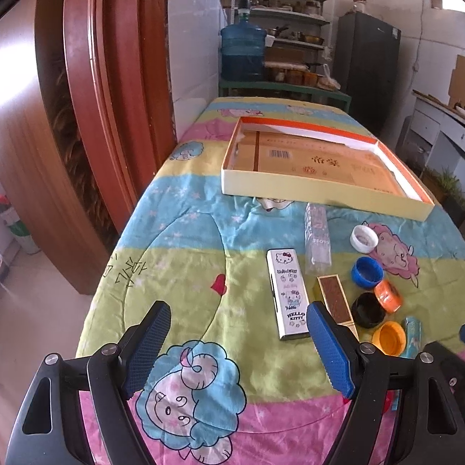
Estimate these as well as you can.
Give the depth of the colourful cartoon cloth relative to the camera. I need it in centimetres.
Roughly 11.9 centimetres.
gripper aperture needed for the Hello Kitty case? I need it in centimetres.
About 2.7 centimetres.
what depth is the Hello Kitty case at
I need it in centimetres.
Estimated at 16.9 centimetres.
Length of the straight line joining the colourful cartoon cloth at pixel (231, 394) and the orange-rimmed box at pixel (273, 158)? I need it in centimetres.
Roughly 30.0 centimetres.
